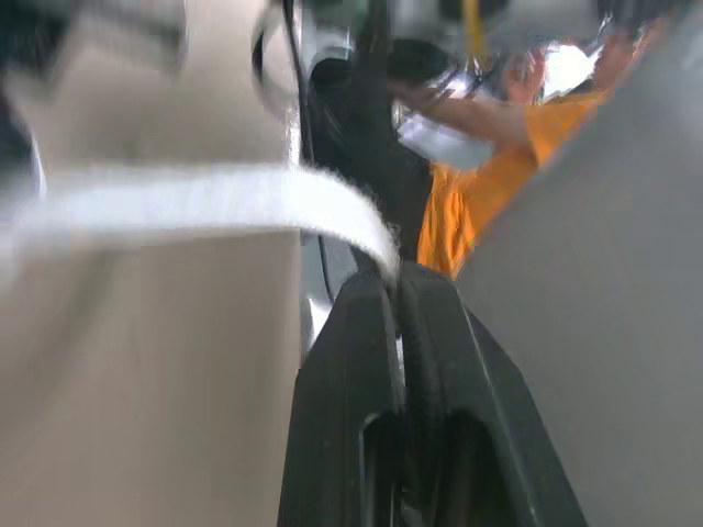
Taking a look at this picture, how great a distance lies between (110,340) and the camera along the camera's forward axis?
0.157 m

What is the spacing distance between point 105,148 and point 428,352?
0.197 metres

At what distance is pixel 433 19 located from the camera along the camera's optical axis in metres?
0.263

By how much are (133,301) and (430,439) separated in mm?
148

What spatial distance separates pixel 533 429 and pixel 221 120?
264 millimetres

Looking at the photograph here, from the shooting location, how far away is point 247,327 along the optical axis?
0.654 feet

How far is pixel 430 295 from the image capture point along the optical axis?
0.239 ft

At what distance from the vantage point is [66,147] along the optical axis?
18.5 centimetres

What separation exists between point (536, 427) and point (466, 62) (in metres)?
0.272

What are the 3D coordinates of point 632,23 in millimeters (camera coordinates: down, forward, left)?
(-136, 245, -158)

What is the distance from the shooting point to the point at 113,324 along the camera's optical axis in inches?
6.31

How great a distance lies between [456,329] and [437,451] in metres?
0.018

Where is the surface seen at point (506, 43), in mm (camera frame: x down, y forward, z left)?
(-135, 266, -95)

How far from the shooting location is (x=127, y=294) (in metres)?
0.170

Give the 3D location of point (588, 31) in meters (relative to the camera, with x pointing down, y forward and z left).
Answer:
(-0.136, 0.252, -0.138)

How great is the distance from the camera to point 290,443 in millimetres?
58

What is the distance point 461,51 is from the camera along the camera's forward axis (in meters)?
0.273

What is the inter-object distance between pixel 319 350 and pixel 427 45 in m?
0.261
